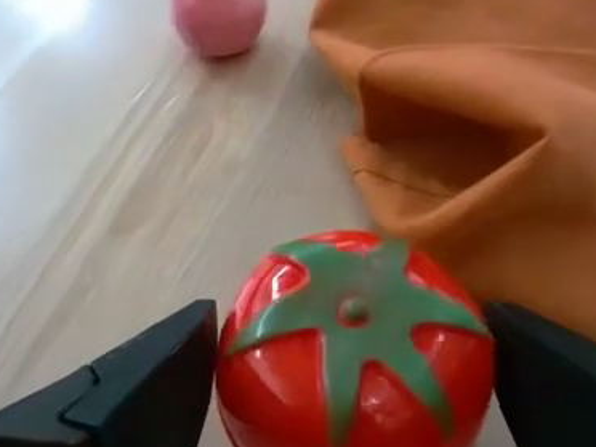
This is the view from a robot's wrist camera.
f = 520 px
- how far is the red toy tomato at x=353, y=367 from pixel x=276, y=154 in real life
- 97 mm
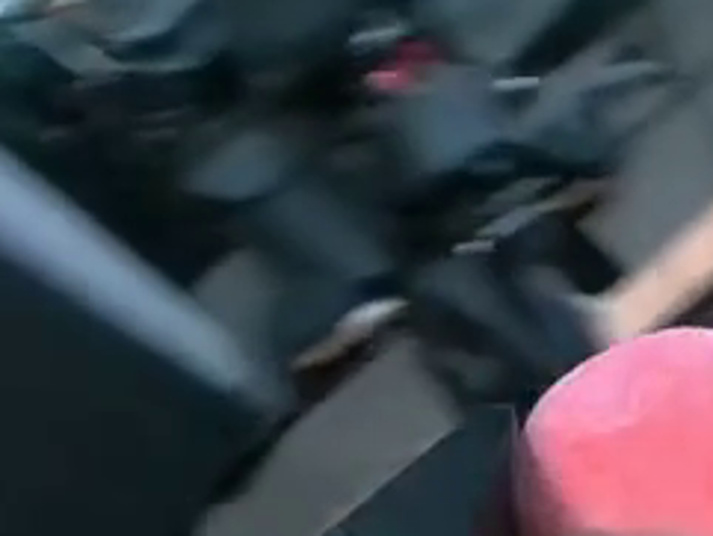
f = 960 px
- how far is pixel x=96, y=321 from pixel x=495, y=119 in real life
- 3132 mm
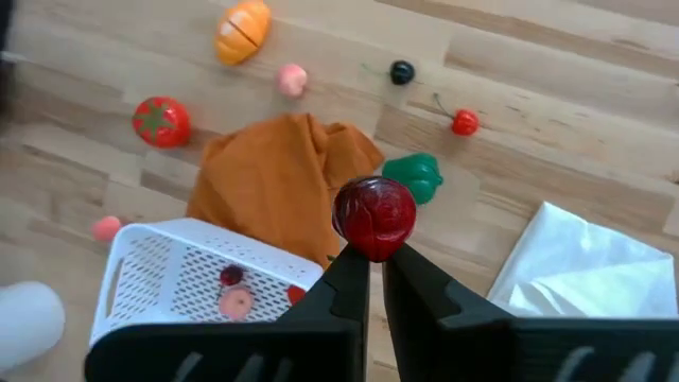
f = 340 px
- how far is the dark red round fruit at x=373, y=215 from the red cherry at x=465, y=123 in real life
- 268 mm
